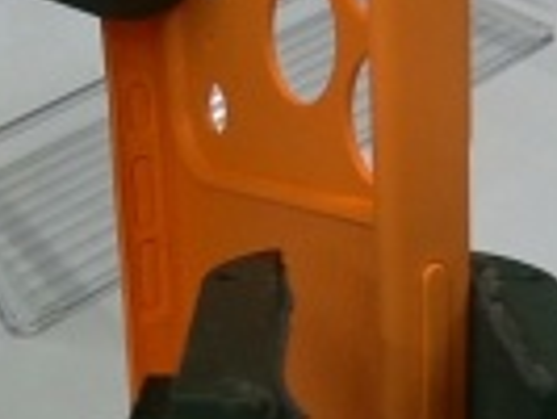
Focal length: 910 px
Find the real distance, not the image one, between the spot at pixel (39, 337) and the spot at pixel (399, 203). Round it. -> about 9in
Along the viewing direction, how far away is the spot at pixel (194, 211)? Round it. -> about 5in
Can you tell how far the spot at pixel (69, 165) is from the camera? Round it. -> about 14in
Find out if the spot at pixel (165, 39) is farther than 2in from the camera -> yes
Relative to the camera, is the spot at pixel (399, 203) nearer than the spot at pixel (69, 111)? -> yes
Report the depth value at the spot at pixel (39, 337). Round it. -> about 11in
